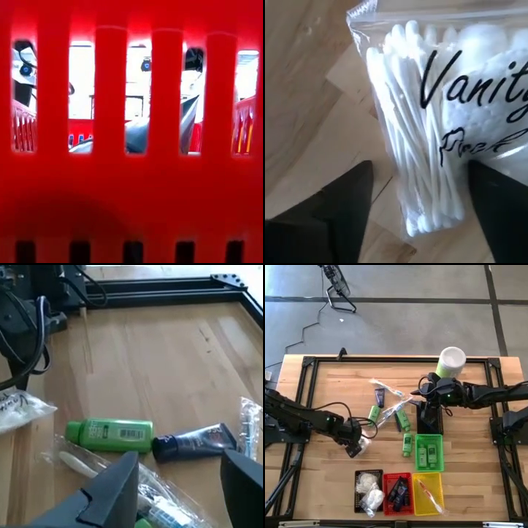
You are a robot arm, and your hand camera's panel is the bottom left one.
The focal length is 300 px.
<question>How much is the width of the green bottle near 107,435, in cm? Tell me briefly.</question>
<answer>The green bottle near 107,435: about 3.6 cm.</answer>
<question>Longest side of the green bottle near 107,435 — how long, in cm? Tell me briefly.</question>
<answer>9.7 cm.</answer>
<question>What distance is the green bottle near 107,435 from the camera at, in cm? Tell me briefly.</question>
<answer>32.7 cm or so.</answer>
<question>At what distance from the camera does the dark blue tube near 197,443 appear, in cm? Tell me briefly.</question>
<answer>Approximately 33.5 cm.</answer>
